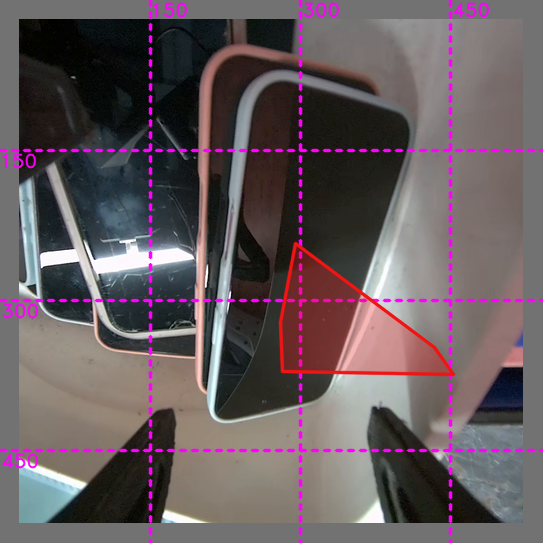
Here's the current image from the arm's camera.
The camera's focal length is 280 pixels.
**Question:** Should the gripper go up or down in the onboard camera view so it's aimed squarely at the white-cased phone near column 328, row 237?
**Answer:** up

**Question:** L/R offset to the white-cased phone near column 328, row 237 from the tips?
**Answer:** right by 2.7 cm

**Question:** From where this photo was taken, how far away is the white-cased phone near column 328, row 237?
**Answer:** 13.0 cm

